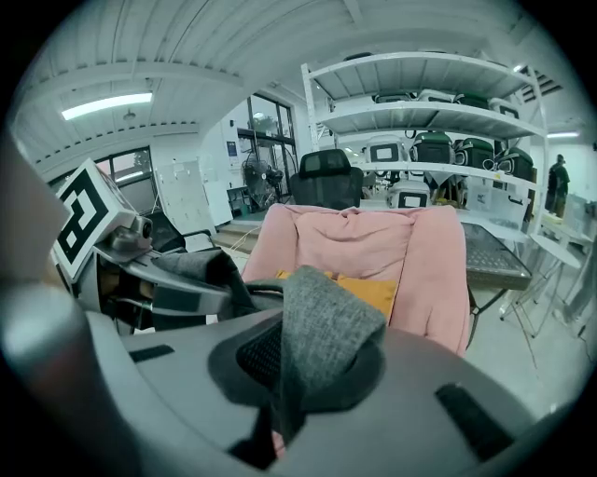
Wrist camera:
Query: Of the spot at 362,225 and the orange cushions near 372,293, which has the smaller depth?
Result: The orange cushions near 372,293.
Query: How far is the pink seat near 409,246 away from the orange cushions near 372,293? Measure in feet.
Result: 0.6 feet.
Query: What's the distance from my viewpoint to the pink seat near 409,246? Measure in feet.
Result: 1.1 feet.
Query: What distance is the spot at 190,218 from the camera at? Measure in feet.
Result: 8.5 feet.
